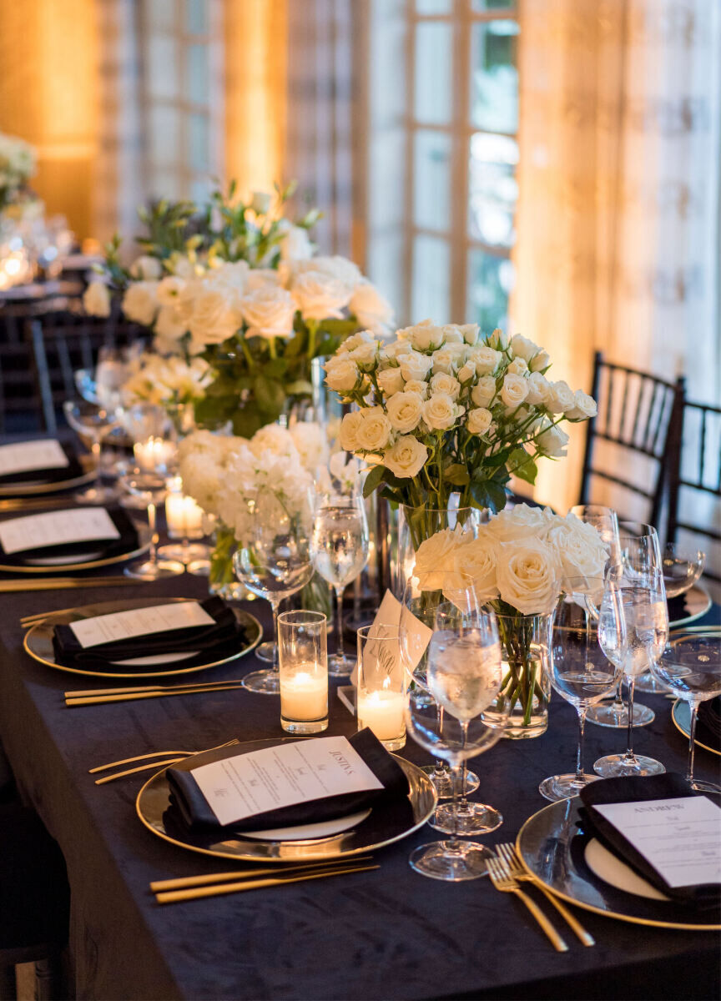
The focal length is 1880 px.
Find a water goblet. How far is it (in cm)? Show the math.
Pixel: (582, 664)
Edges: (565, 797), (595, 577)
Size in the image = √((595 − 565)² + (797 − 577)²) = 222 px
True size ≈ 25.2 cm
Distance from the camera = focal length × true size / size in the image = 1880 × 25.2 / 222 = 213.4 cm
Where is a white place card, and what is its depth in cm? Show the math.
Pixel: (282, 777)
Edges: (200, 791), (366, 765)
Size in the image = √((366 − 200)² + (791 − 765)²) = 168 px
True size ≈ 18.6 cm
Distance from the camera = focal length × true size / size in the image = 1880 × 18.6 / 168 = 208.1 cm
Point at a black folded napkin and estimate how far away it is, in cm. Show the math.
Pixel: (300, 811)
Edges: (178, 812), (406, 779)
Size in the image = √((406 − 178)² + (812 − 779)²) = 230 px
True size ≈ 25.0 cm
Distance from the camera = focal length × true size / size in the image = 1880 × 25.0 / 230 = 204.3 cm
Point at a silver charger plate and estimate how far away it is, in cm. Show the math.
Pixel: (294, 849)
Edges: (138, 816), (426, 819)
Size in the image = √((426 − 138)² + (819 − 816)²) = 288 px
True size ≈ 31.0 cm
Distance from the camera = focal length × true size / size in the image = 1880 × 31.0 / 288 = 202.4 cm
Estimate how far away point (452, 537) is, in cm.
219.5
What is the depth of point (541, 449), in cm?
224.6
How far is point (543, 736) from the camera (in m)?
2.294
